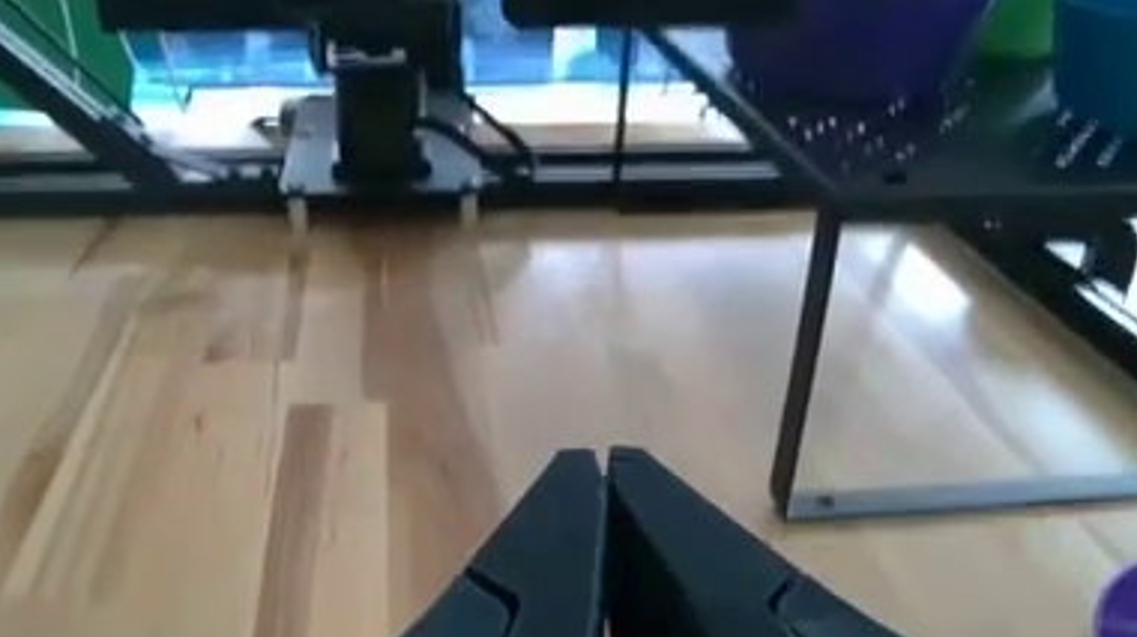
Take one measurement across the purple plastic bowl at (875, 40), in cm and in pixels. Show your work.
Physical size ≈ 9.9 cm
Edges: (732, 52), (984, 18)
Size in the image = √((984 - 732)² + (52 - 18)²) = 254 px
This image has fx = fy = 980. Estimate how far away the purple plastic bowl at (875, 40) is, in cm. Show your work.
Depth = focal length × physical size / size in the image = 980 × 9.9 / 254 = 38.2 cm
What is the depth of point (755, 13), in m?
0.185
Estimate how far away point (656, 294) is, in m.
0.539
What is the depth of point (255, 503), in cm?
37.4
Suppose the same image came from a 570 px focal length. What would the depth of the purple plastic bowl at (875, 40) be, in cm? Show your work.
Depth = focal length × physical size / size in the image = 570 × 9.9 / 254 = 22.2 cm
